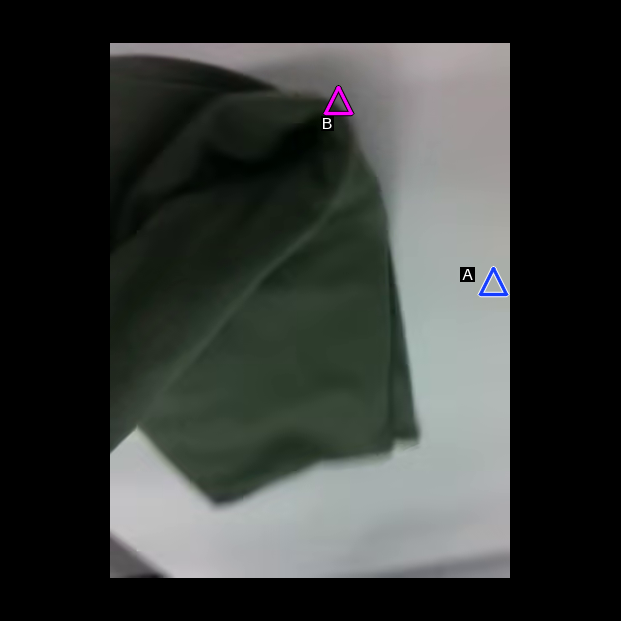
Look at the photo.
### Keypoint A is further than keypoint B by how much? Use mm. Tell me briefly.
Keypoint A is farther by 102 mm.

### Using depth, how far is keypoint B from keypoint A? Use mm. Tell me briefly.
Approximately 174 mm.

